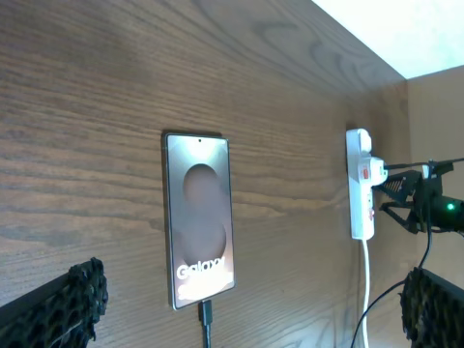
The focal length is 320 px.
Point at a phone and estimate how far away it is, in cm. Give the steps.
Location: (196, 159)
Edge pixels: (194, 135), (203, 299)
Size in pixels = sqrt((203 - 194)**2 + (299 - 135)**2) = 164 px
Actual size ~ 16.0 cm
Distance = focal length * actual size / size in pixels = 320 * 16.0 / 164 = 31.2 cm
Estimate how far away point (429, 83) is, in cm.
89.0
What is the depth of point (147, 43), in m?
0.286
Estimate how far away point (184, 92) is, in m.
0.315
